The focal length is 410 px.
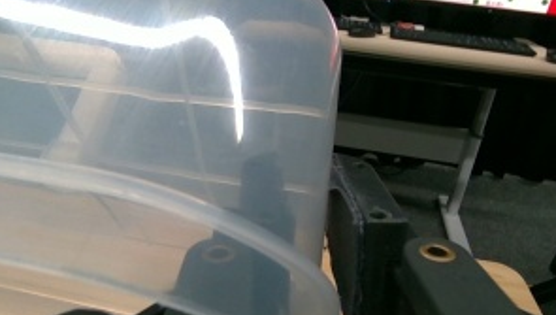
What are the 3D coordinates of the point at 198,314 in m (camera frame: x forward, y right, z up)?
(0.055, -0.011, -0.021)

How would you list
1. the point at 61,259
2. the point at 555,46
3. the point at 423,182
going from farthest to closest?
the point at 423,182 → the point at 555,46 → the point at 61,259

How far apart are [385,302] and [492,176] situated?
92.19 inches

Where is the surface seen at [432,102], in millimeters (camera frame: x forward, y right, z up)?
(1962, 734, 260)

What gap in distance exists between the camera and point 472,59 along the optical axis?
110.5 centimetres

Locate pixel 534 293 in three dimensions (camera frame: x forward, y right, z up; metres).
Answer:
(1.196, 0.745, -0.395)

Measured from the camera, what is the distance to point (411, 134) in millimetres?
1659

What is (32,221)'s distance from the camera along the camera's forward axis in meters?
0.057

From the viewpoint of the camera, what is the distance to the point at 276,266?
0.207 ft

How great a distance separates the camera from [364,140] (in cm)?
171.7

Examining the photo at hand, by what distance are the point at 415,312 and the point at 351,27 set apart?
1.347m

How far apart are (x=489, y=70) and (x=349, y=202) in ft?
3.676

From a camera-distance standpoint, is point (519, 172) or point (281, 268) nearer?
point (281, 268)

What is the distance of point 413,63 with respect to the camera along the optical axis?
1.073 m

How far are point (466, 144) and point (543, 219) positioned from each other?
0.583 metres

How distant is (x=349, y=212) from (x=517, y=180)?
7.820 ft

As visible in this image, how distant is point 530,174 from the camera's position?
2.112m

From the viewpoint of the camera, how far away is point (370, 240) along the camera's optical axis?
7.5cm

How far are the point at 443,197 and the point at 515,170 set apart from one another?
1.872ft

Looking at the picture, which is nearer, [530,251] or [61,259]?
[61,259]

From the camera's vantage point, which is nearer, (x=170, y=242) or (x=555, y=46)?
(x=170, y=242)

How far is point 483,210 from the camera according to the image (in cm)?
184.6

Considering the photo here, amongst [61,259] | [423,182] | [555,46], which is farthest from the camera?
[423,182]
